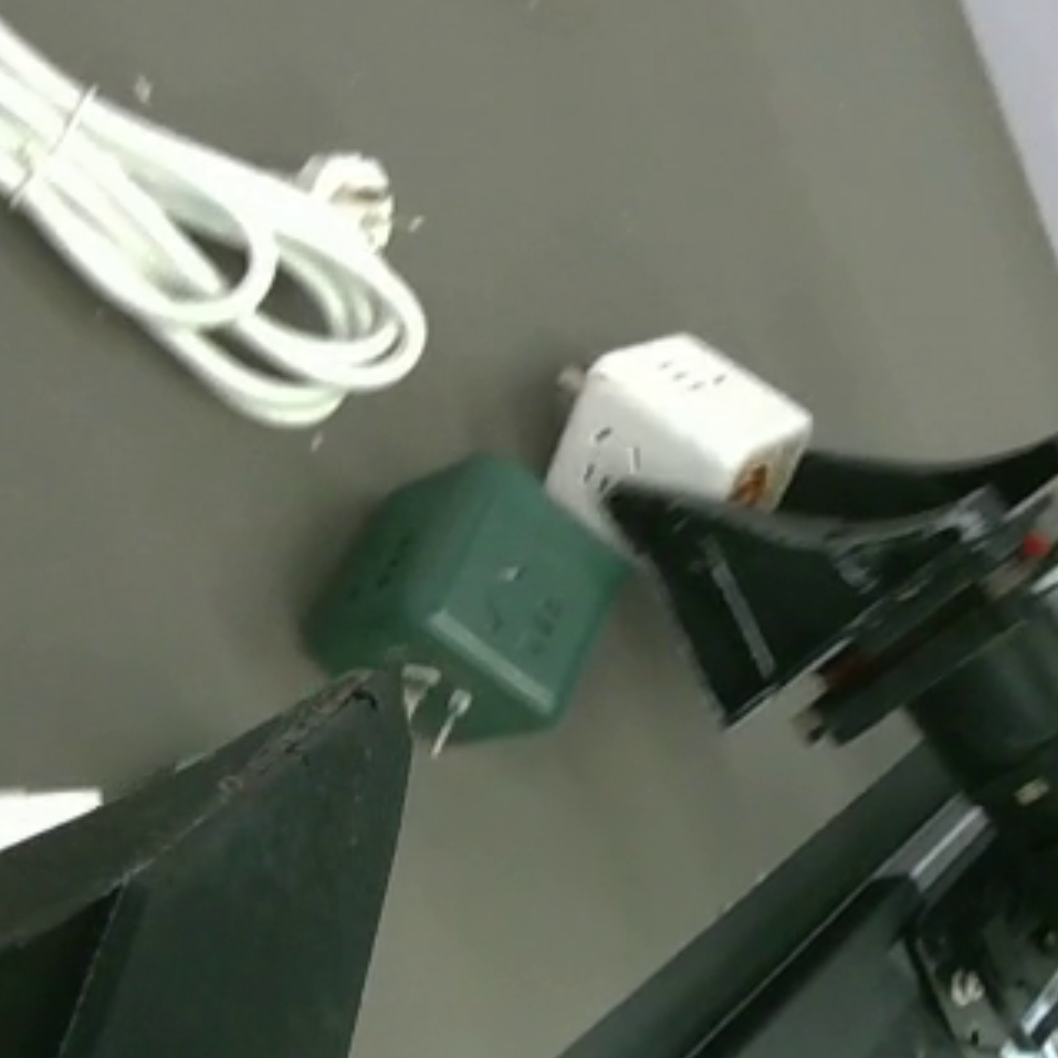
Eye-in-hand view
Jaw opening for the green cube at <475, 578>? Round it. 7 cm
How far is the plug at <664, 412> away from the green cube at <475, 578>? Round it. 9 cm
